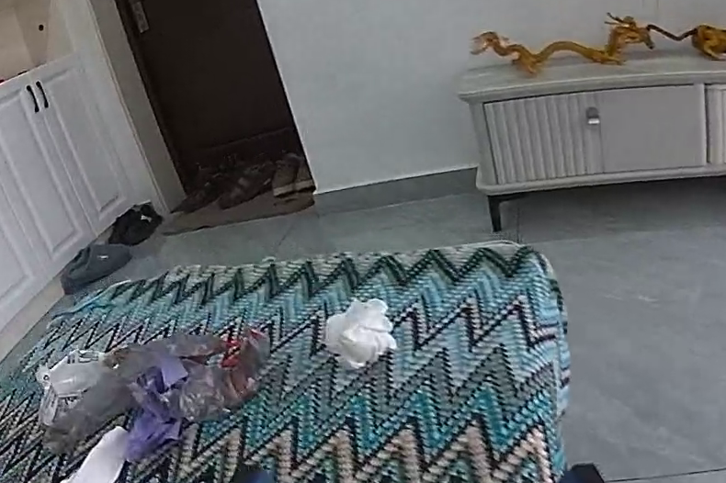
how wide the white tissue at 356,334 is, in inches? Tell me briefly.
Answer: About 2.0 in.
